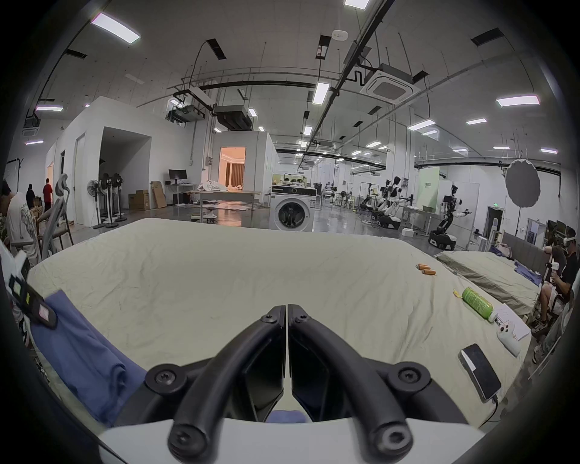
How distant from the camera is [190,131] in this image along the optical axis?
5.264m

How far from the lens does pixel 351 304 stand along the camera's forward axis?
40.9 cm

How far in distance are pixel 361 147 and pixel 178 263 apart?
908.0 centimetres

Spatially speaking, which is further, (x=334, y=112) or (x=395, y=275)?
(x=334, y=112)

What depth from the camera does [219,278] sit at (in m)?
0.475

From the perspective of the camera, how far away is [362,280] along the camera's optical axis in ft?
1.743

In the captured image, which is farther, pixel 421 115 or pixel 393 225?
pixel 421 115

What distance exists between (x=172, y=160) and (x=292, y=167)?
526.8 centimetres

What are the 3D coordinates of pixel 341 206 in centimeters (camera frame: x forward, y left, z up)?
(770.2, -239.4, 119.8)

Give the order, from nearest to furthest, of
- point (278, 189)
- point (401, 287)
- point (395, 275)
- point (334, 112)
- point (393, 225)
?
point (401, 287), point (395, 275), point (278, 189), point (393, 225), point (334, 112)

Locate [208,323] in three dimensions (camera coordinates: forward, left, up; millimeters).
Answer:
(303, 173, -192)

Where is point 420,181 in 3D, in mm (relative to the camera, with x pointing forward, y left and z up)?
(4483, -4309, 1698)

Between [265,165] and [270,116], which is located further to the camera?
[270,116]

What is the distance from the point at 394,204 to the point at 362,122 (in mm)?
6451

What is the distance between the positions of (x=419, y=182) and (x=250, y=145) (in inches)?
253.64

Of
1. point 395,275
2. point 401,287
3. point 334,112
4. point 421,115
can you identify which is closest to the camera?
point 401,287

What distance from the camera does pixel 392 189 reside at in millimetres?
4326

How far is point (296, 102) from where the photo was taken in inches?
273.26

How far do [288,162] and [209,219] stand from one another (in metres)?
5.871

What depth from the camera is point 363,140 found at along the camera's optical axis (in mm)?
7631

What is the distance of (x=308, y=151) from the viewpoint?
769.8cm

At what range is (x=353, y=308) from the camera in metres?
0.394

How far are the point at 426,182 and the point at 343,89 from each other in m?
4.763
